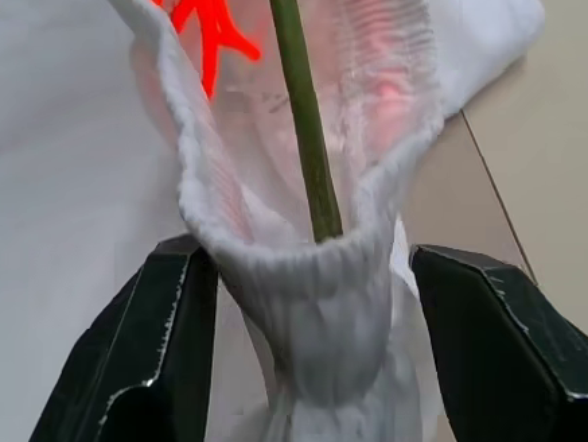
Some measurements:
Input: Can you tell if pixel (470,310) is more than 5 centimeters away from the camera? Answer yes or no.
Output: yes
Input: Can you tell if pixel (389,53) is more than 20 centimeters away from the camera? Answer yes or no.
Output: no
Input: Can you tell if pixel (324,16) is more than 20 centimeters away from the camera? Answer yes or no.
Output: no
